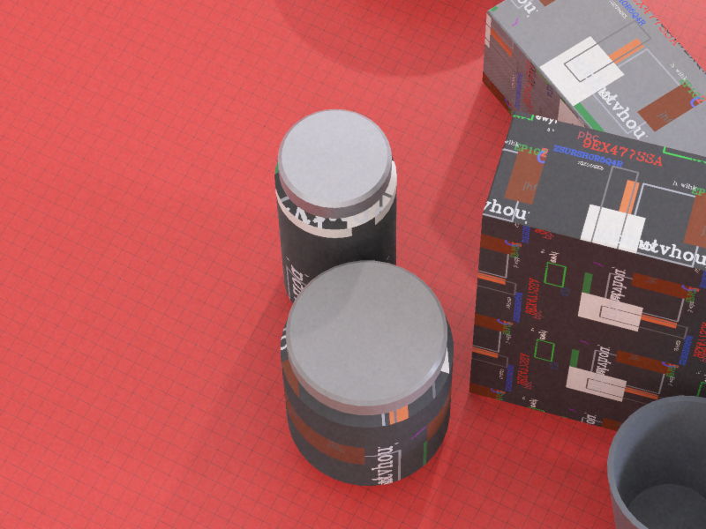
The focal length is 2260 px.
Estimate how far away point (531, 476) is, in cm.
117.4
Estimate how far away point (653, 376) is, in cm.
111.5
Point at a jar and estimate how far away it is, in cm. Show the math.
Location: (334, 196)
Endpoints: (329, 109), (343, 263)
Span in pixels = sqrt((343 - 329)^2 + (263 - 109)^2) = 155 px
True span: about 7.9 cm
Distance = focal length * true span / span in pixels = 2260 * 7.9 / 155 = 115.2 cm
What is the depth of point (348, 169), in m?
1.104
